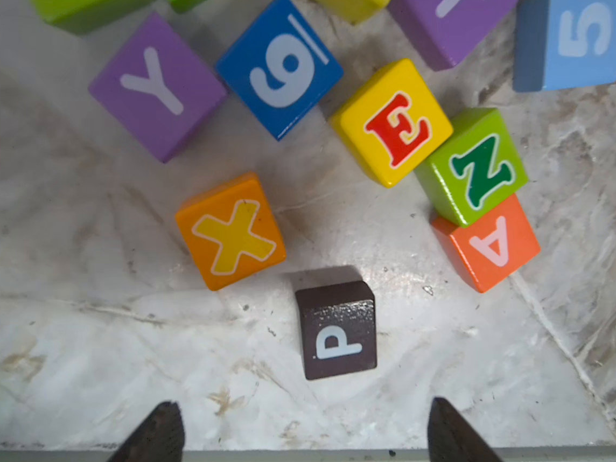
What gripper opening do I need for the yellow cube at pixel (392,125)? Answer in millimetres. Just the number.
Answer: 31
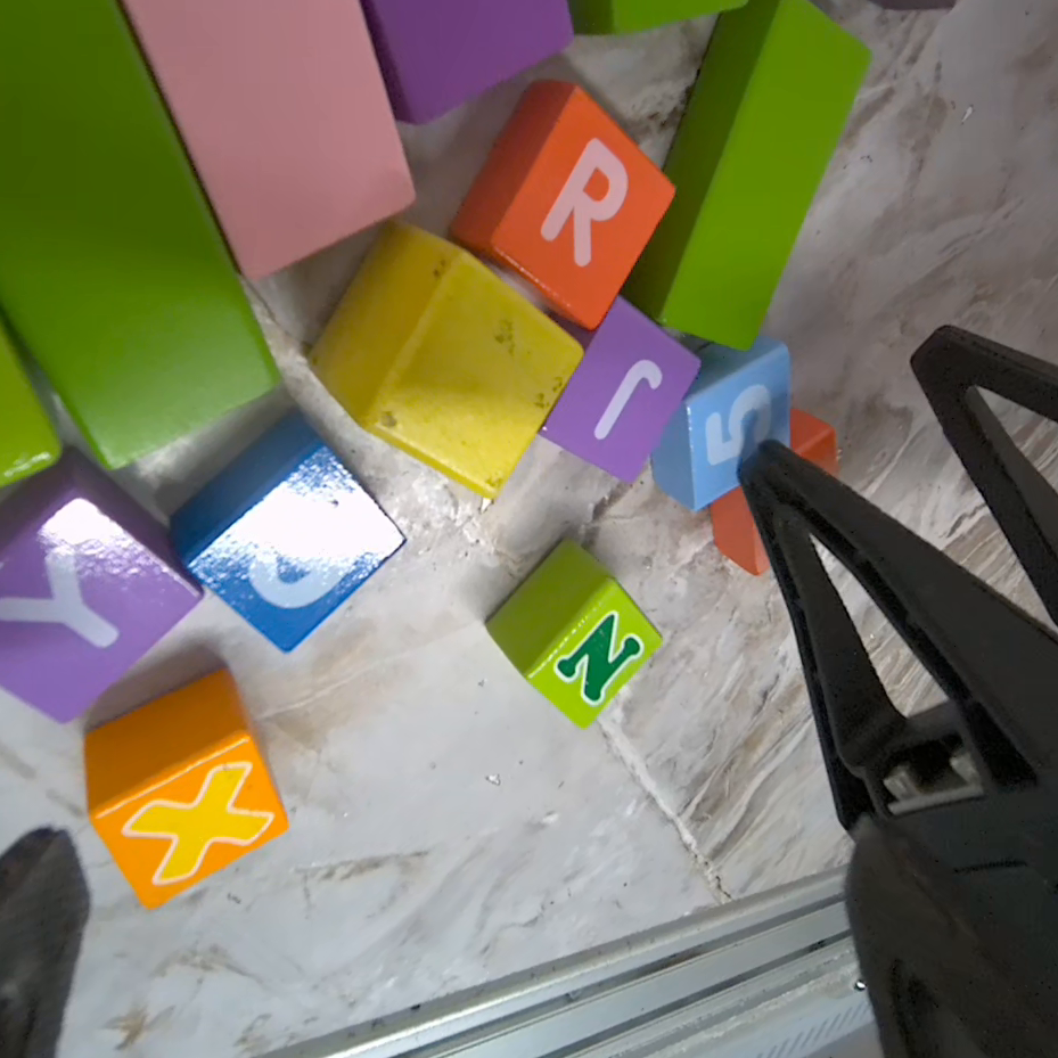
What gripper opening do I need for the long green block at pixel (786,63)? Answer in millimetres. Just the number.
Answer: 31
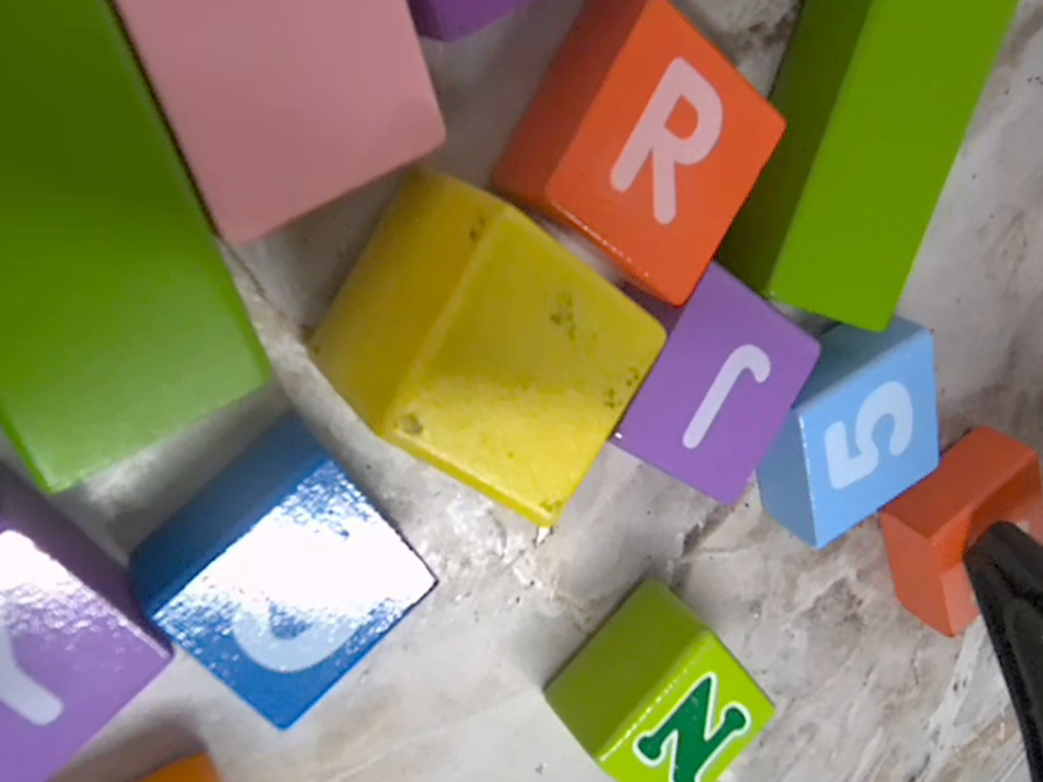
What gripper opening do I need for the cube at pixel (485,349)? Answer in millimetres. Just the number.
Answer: 38
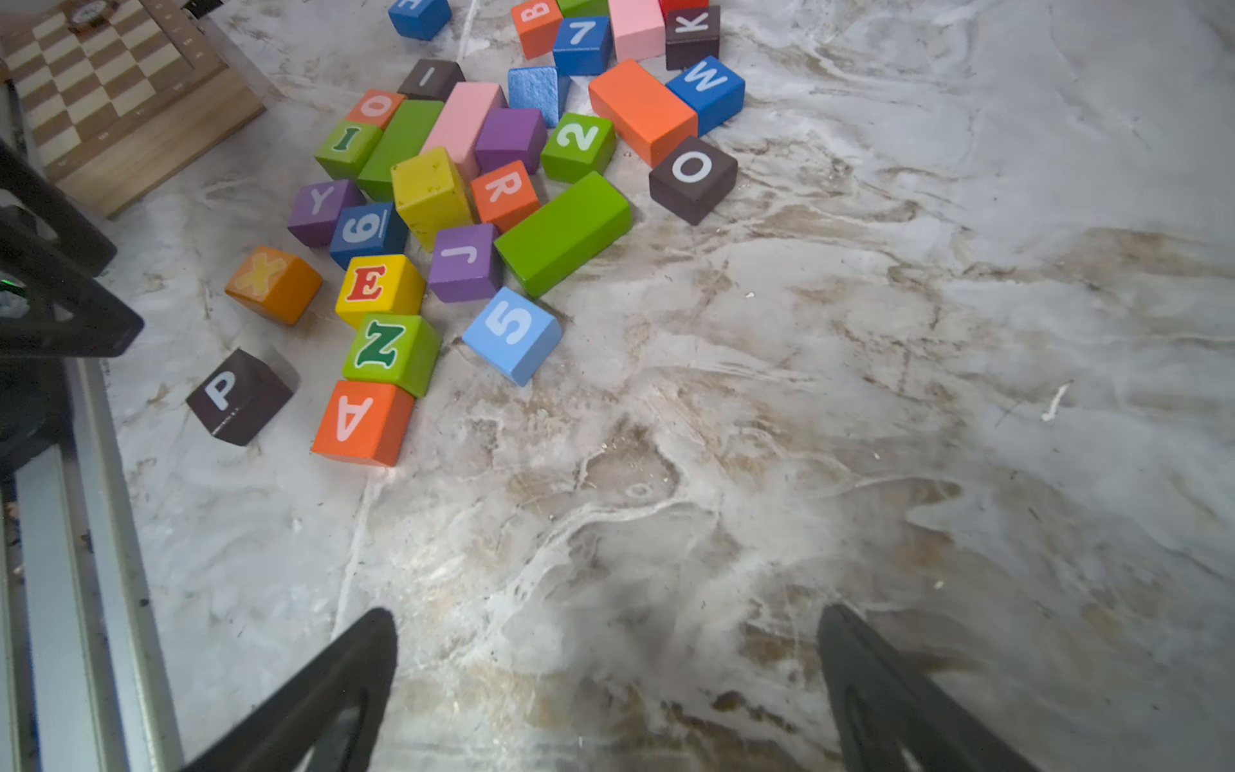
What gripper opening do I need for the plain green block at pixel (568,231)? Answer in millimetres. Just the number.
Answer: 31
